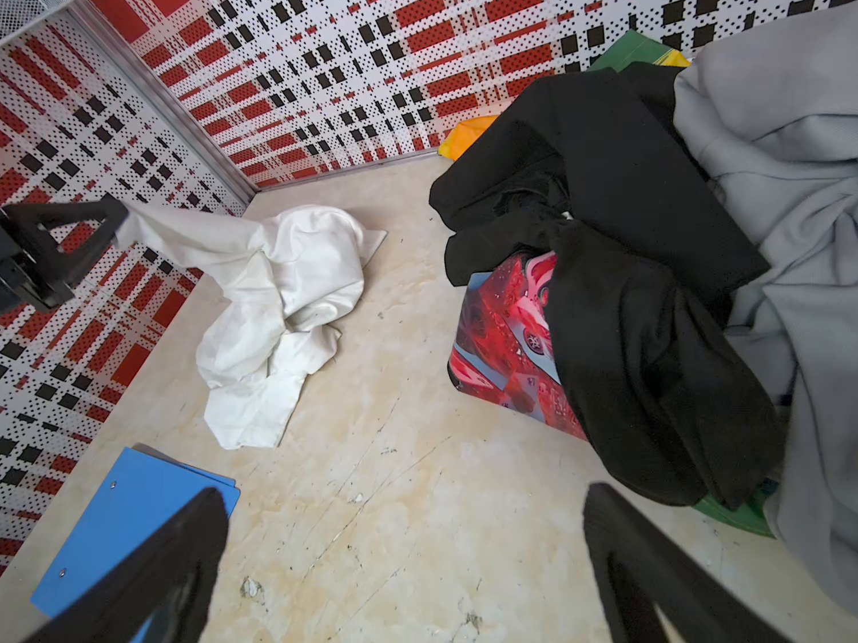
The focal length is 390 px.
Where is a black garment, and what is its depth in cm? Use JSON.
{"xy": [671, 406], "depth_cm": 17.4}
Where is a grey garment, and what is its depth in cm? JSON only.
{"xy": [812, 118], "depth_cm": 18.7}
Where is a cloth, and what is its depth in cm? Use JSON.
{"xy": [286, 263], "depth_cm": 50.8}
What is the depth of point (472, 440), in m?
0.327
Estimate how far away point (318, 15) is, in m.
0.543
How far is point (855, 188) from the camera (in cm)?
19.5
